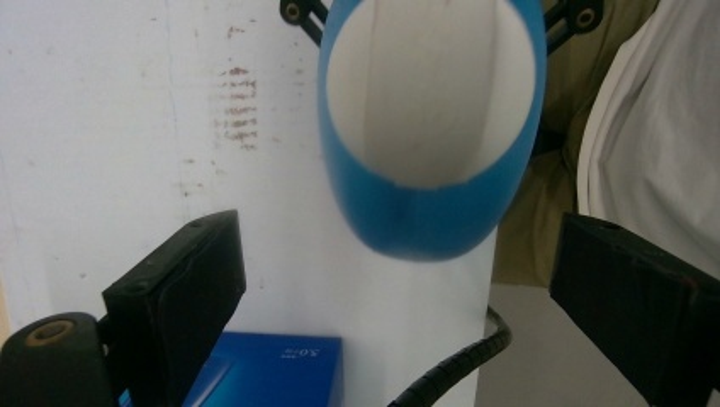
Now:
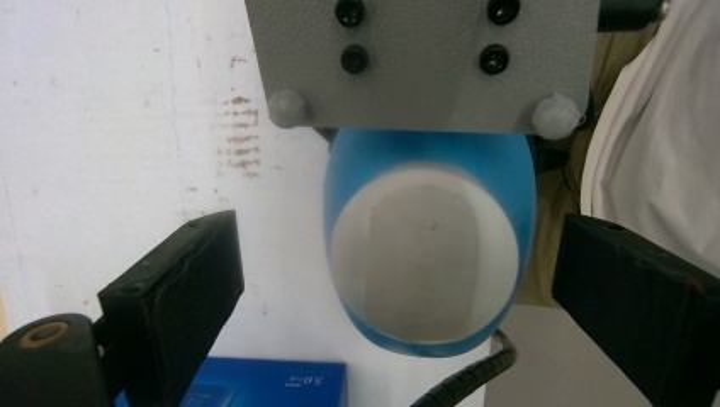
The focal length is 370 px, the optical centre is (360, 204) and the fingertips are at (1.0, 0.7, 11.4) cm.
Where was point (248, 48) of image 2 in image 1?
[246, 17]
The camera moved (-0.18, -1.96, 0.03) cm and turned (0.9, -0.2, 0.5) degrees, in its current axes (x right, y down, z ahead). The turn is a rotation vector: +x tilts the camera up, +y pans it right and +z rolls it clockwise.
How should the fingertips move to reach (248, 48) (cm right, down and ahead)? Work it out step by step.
Same point in image 1: (246, 17)
Lens distortion: small
Without the rotation = (246, 17) rotated by (-0.9, 0.2, -0.5) degrees = (247, 25)
Disparity in y = 25 - 48 = -23 px
Pixels from centre = 25 - 204 = -179 px
Depth = (focal length * move down - pixels from centre * move ahead) / disparity = (370 * (-1.96) - (-179) * 0.03) / (-23) = (-725.2 - (-5.37)) / (-23) = -719.83 / (-23) = 31.3 cm
Right of the camera = (x - centre x) * depth / focal length = (248 - 360) * 31.3 / 370 = -9.5 cm
Down from the camera = (y - centre y) * depth / focal length = (48 - 204) * 31.3 / 370 = -13.2 cm
From the fingertips = (right, down, depth) - fingertips = (-9.5, -13.2, 31.3) - (1.0, 0.7, 11.4) = (-10.5, -13.9, 19.9) cm
Between the fingers? no
